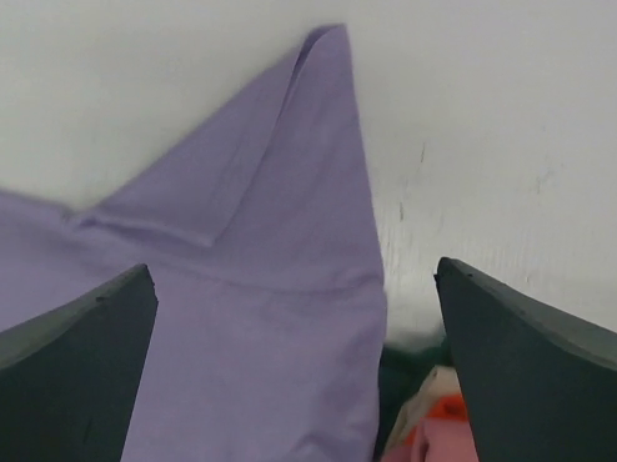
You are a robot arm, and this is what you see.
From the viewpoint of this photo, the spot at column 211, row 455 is 35.4 cm away.
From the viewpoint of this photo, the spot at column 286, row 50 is 33.1 cm away.
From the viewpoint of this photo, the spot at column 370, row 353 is 34.8 cm away.
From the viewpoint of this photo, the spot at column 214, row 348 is 34.7 cm away.
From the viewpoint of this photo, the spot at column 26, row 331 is 9.4 cm away.
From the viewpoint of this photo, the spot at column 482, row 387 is 11.7 cm away.
